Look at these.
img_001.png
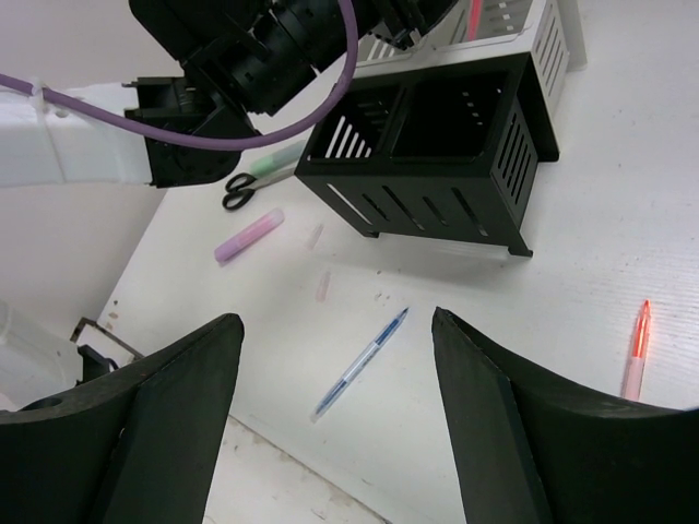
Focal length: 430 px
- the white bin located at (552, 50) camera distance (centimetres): 36.5
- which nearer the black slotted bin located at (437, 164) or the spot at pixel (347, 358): black slotted bin located at (437, 164)
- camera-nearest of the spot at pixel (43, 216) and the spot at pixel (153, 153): spot at pixel (153, 153)
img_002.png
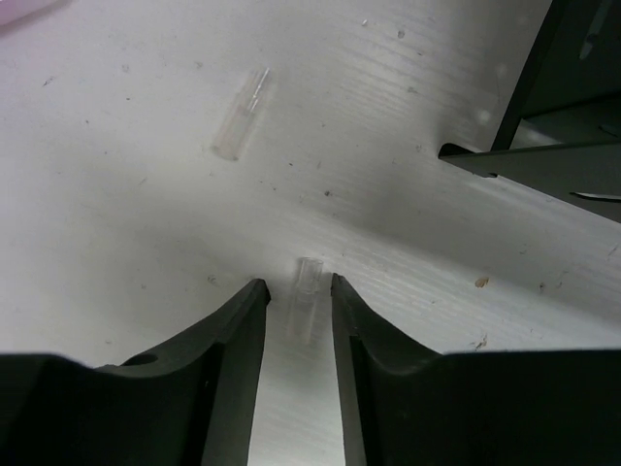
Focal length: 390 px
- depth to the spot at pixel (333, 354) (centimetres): 15.7
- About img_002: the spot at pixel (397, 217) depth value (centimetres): 14.8
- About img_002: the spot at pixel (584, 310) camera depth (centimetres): 15.4
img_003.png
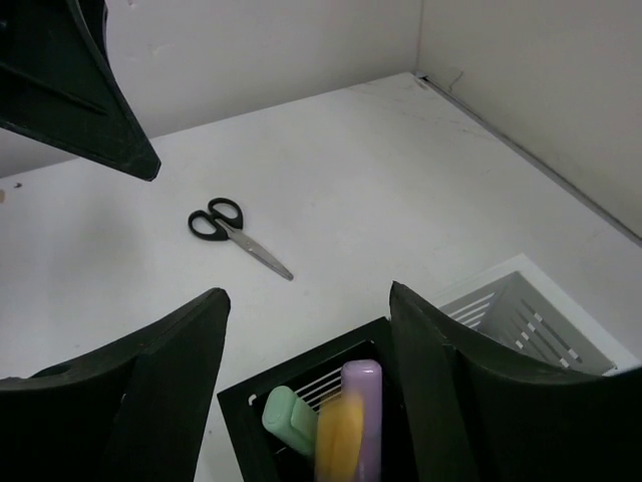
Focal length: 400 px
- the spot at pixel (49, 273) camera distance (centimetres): 43.8
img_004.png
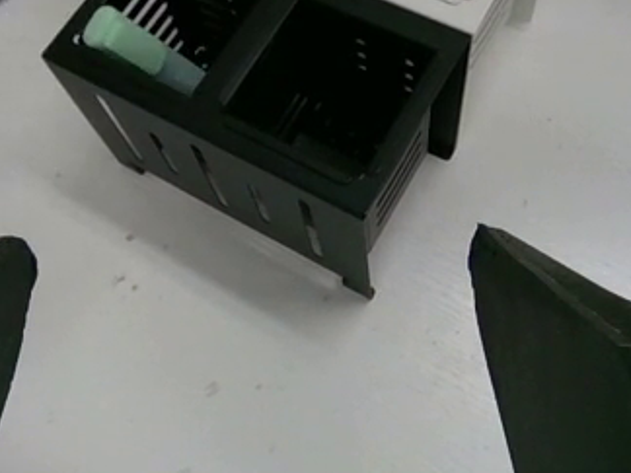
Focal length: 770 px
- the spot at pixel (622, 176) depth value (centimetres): 46.4
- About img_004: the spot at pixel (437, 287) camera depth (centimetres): 45.2
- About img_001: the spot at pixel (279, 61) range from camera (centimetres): 28.4
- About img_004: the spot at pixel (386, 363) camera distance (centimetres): 44.0
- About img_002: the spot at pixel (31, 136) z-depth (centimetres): 14.2
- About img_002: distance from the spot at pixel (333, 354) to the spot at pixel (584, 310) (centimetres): 10.4
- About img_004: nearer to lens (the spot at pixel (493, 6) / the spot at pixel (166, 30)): spot at pixel (493, 6)
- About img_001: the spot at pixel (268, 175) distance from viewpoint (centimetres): 64.1
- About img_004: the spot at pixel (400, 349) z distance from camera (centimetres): 44.2
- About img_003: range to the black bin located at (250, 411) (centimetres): 20.5
